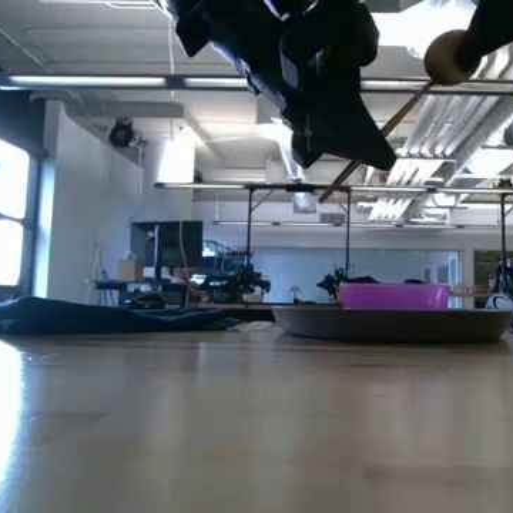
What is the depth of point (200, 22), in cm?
39.7
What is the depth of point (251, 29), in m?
0.381
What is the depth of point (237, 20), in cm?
38.3
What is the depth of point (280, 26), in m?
0.386
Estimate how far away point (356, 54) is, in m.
0.415
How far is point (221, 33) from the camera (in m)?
0.391
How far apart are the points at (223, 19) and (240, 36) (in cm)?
2.1
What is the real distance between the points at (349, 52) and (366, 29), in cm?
2.5
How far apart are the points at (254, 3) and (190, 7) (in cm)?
6.6
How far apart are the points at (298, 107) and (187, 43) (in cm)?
11.0
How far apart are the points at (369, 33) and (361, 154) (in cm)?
10.1
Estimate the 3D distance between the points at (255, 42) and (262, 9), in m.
0.034
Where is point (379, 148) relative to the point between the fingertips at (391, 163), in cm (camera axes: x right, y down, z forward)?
-1.0, -1.0, -0.8
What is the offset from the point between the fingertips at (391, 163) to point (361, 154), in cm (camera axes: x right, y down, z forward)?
-2.6, -0.6, -0.4
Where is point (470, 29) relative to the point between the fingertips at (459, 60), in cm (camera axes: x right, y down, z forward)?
0.6, -2.1, -1.6
